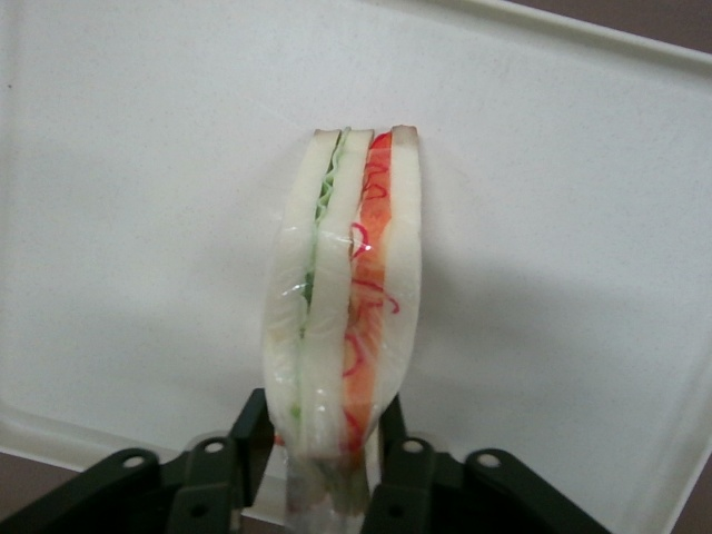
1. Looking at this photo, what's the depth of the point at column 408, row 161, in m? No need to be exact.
0.18 m or so.
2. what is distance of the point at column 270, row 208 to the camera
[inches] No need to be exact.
Estimated at 8 in.
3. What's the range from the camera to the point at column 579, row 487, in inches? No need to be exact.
It's 9 in away.
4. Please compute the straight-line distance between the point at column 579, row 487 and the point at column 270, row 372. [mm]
The distance is about 187 mm.
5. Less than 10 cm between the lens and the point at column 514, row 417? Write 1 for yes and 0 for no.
0
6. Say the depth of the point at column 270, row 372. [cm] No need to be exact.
Depth: 13 cm.
